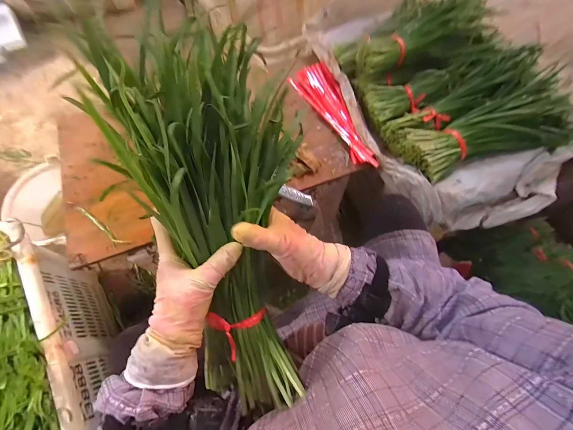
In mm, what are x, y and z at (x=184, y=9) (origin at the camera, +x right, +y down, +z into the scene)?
(-563, -1139, 1373)

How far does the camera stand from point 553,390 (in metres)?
0.145

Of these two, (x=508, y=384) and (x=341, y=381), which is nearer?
(x=508, y=384)

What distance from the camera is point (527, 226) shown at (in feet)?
2.358

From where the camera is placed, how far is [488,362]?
173 millimetres

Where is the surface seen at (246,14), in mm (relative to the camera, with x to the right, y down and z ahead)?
(-161, -806, 997)

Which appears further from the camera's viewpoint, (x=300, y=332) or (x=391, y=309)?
(x=300, y=332)

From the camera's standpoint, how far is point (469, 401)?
0.517 ft

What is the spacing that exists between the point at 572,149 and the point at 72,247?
101.7cm

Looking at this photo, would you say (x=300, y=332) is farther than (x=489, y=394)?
Yes

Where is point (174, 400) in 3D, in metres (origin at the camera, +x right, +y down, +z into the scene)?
(-0.108, 0.179, 0.240)

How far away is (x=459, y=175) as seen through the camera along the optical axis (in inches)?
21.63

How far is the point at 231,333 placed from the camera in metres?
0.297

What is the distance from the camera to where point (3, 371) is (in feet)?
1.485

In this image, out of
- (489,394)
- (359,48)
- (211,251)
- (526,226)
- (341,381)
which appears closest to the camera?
(489,394)

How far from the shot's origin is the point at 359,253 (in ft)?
1.006

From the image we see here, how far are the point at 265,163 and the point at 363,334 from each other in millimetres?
212

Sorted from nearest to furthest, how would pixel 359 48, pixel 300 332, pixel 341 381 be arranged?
pixel 341 381 → pixel 300 332 → pixel 359 48

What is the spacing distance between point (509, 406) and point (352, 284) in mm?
157

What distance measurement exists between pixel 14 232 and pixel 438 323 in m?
0.821

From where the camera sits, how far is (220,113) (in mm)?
269

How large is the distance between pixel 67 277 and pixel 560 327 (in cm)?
91.5

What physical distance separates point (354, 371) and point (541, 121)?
59.2cm
